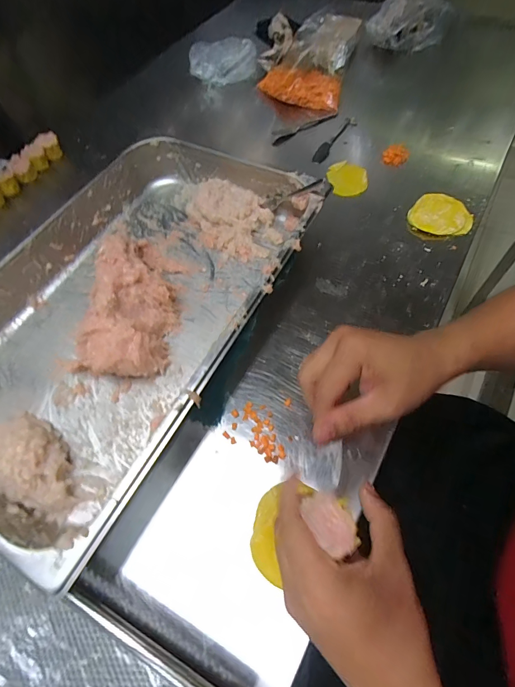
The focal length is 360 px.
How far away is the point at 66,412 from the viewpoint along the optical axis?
16.28 inches

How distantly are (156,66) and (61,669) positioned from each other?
0.943 metres

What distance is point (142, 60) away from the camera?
72.8 centimetres

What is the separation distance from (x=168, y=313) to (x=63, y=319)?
0.485ft

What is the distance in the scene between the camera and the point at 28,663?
28.5 cm

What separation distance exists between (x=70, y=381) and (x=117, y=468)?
0.129 m

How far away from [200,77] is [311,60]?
224 millimetres

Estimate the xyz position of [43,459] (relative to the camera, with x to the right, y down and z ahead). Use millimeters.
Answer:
(-215, 117, 357)

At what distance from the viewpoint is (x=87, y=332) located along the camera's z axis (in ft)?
1.316

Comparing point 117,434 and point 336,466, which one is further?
point 117,434

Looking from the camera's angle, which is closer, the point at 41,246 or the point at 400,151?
the point at 41,246

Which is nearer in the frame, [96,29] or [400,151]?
[400,151]

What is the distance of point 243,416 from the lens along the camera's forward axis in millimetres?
401

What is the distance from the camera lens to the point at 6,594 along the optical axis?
1.001ft

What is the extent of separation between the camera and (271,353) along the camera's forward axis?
1.434 ft

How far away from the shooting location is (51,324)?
0.470 meters

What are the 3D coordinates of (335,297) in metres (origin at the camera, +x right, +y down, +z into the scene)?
(0.102, -0.060, 0.466)

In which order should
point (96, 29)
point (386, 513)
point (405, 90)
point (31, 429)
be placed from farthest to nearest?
point (405, 90) > point (96, 29) > point (31, 429) > point (386, 513)

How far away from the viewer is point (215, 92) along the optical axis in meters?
0.741

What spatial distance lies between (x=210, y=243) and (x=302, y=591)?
17.03 inches

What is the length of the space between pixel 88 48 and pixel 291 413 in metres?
0.851

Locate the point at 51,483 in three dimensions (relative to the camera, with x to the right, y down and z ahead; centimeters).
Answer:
(-20.5, 13.9, 35.4)

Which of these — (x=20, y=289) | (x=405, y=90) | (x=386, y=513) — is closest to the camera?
(x=386, y=513)
